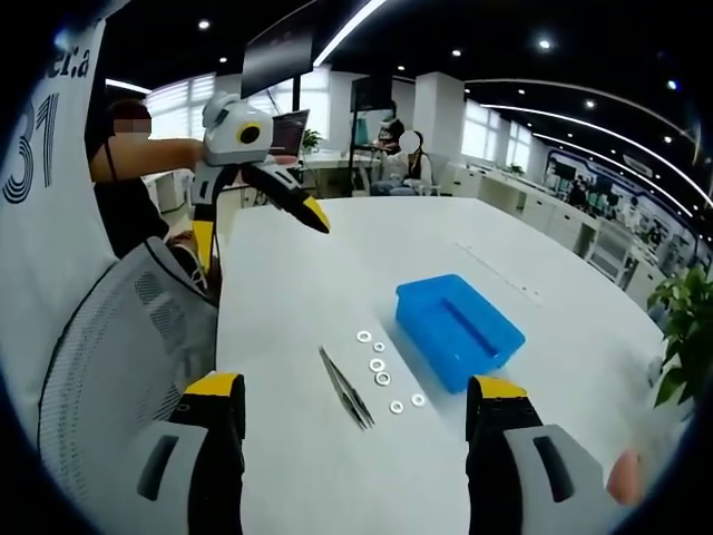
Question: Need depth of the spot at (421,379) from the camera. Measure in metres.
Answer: 0.261 metres

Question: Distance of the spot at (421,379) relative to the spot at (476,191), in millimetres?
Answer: 3204 millimetres

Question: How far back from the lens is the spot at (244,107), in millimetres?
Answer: 183 millimetres

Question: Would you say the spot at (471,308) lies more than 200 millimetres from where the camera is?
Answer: yep

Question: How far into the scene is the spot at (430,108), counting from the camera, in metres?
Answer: 3.339 metres

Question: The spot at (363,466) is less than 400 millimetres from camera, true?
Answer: yep

